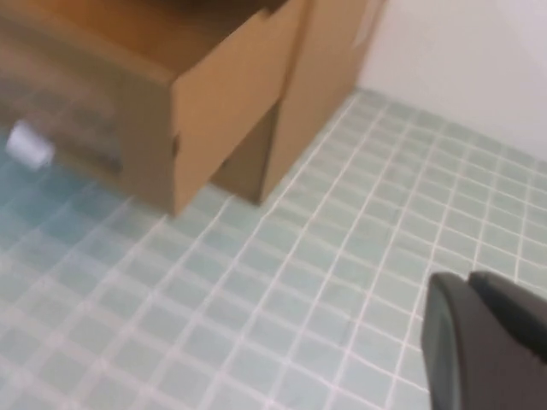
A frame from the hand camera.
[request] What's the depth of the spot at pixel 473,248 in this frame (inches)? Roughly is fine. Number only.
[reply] 25
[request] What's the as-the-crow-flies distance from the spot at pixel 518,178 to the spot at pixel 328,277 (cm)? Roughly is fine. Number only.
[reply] 37
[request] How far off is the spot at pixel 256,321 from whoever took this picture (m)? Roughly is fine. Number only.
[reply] 0.50
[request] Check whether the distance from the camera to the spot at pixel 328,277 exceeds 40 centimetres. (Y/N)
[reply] Y
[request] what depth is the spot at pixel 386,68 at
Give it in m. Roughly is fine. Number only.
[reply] 0.83
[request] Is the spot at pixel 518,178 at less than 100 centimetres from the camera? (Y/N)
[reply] Y
